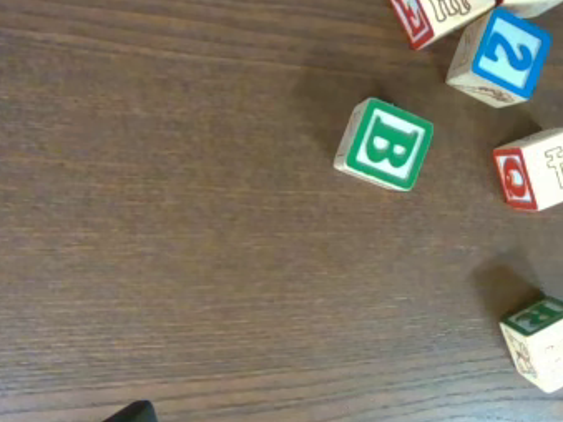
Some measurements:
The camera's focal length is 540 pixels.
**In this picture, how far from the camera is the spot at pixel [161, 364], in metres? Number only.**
0.247

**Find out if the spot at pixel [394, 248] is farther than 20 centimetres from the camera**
Yes

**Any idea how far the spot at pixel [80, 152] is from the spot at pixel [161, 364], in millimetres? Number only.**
96

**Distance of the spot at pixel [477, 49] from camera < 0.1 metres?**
No

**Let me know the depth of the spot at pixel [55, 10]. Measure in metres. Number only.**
0.236

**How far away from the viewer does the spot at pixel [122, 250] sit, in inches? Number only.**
9.6

